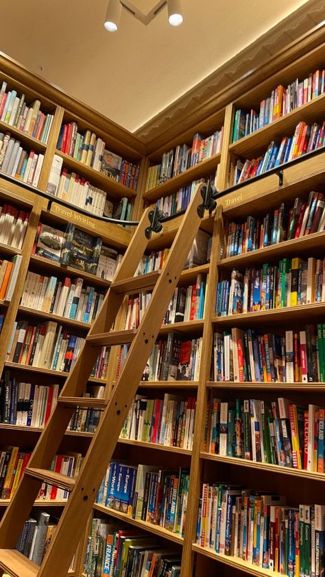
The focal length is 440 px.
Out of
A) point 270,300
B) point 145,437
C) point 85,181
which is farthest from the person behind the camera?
point 85,181

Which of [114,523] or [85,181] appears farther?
[85,181]

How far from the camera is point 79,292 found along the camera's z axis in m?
2.77

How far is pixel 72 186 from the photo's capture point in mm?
2842

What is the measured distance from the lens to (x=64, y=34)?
2.88 metres

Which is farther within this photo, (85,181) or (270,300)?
(85,181)

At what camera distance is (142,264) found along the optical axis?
9.62 ft

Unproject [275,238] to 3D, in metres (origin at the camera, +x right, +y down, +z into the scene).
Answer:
(0.53, -0.24, 2.07)

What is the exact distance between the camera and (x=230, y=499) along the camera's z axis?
1828 millimetres

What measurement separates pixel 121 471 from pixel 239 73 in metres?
2.49

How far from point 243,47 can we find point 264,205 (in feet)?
4.01

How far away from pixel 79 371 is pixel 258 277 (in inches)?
36.6

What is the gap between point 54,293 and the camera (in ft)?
8.76

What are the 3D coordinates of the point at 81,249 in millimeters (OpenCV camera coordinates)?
(-510, -243, 2779)

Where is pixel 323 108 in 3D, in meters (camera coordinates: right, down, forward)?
(0.76, -0.85, 2.09)

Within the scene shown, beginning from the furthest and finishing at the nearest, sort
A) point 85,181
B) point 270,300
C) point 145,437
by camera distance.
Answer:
point 85,181 → point 145,437 → point 270,300

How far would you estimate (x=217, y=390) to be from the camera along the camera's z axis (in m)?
2.10

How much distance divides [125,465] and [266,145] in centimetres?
190

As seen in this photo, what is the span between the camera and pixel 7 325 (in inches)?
92.7

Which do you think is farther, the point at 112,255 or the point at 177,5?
the point at 112,255

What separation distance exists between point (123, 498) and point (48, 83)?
2423mm

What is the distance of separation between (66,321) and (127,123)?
1.80 m

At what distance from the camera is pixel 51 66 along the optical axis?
3.15 metres
